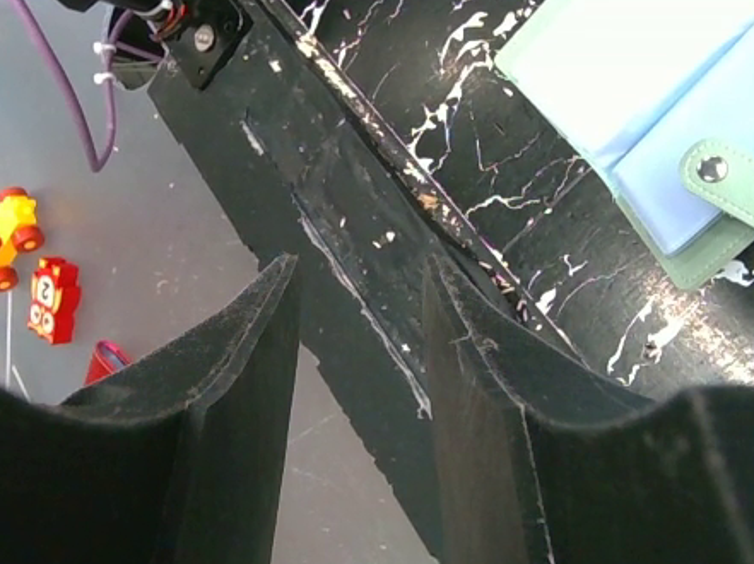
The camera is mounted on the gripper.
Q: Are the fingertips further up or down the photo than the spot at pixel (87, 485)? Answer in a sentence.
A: The fingertips are further up in the photo.
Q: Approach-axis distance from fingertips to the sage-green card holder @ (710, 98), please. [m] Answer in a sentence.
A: The approach-axis offset between the TCP and the sage-green card holder @ (710, 98) is 0.123 m.
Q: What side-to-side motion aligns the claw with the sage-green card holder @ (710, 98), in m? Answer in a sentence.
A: Measured left/right from the fingertips, the sage-green card holder @ (710, 98) sits 0.142 m right.
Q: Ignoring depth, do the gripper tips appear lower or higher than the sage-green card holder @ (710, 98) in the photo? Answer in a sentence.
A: The gripper tips are lower in the photo.
